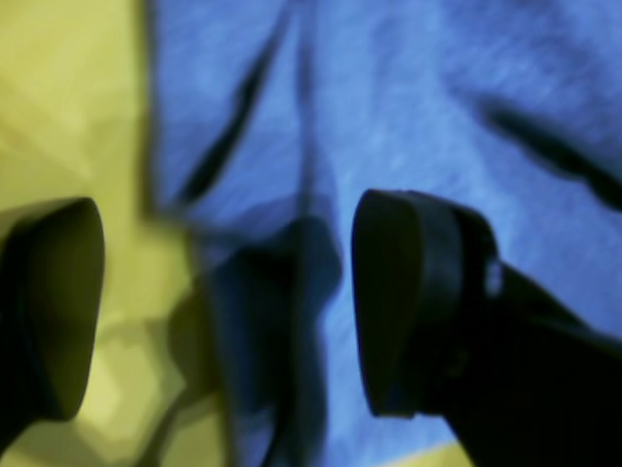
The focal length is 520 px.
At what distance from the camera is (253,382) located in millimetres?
122

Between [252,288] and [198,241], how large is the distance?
0.058ft

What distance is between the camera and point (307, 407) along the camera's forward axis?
12.7 centimetres

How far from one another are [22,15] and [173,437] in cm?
9.6

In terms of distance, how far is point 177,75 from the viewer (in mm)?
121

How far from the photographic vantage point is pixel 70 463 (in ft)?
0.32

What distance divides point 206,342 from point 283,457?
34mm

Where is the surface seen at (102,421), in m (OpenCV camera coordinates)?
(-0.044, 0.040, 0.102)

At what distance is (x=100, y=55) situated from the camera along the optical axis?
0.11 metres

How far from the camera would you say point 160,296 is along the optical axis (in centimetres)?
11.4

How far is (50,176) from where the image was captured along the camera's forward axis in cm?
10.2

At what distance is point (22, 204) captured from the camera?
98 millimetres

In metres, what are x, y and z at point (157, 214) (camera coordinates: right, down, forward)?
(-0.035, -0.004, 0.115)

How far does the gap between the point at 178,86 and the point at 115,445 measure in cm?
8.2

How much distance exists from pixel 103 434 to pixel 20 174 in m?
0.06

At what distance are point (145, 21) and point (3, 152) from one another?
0.04 metres

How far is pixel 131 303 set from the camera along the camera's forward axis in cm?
11.0

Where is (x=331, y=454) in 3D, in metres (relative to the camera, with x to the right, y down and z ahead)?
(0.005, 0.056, 0.129)
